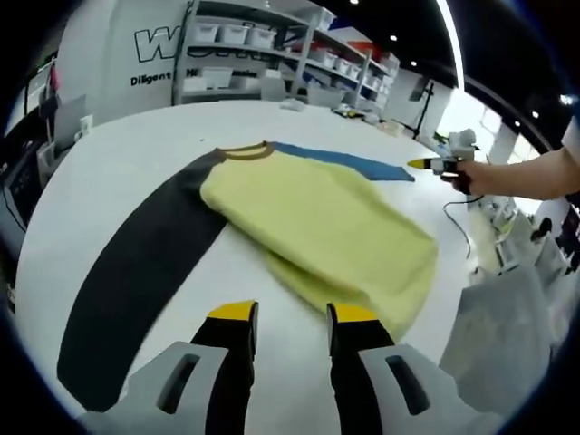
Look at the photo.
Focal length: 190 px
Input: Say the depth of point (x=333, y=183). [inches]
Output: 13.8in
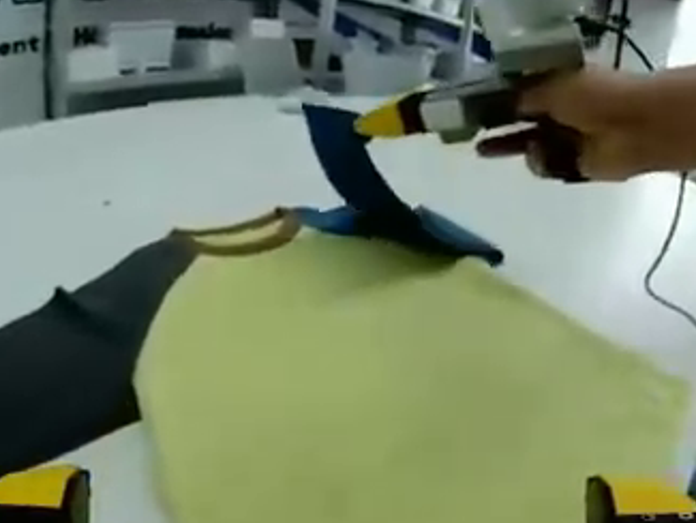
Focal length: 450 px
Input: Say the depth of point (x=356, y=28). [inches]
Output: 131.5in
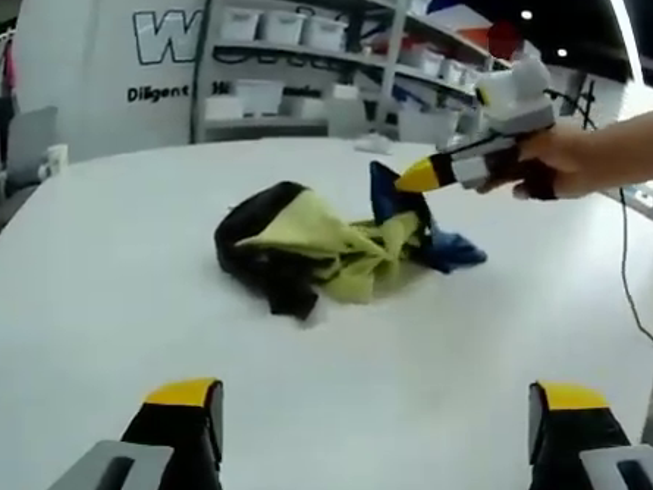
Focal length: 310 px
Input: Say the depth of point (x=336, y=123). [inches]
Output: 86.5in
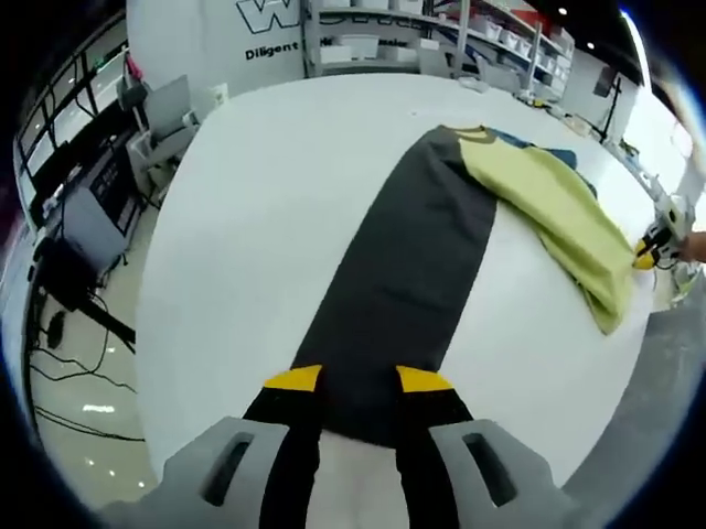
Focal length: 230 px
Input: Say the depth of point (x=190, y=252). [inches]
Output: 8.0in
